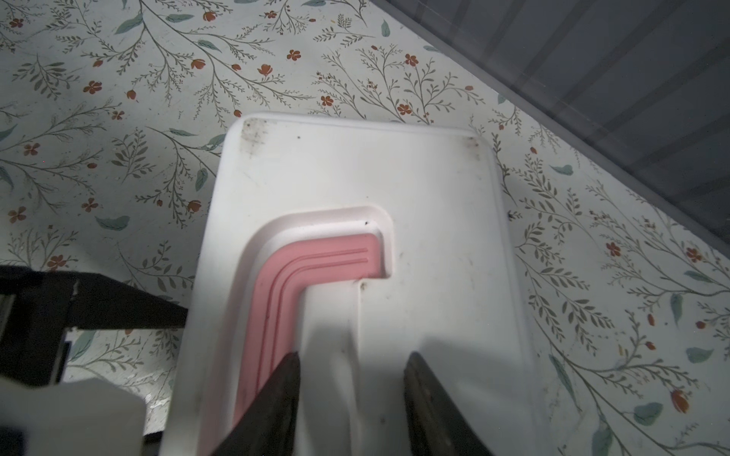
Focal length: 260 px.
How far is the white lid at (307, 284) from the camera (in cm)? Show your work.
True size ~ 13.2 cm
Endpoints: (194, 284), (517, 284)
Size in pixels = 517 - 194 = 323 px
Depth = focal length * true size / size in pixels = 260 * 13.2 / 323 = 10.6 cm
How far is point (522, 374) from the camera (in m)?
0.098
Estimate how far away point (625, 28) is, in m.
0.249
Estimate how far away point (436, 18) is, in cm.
36.0
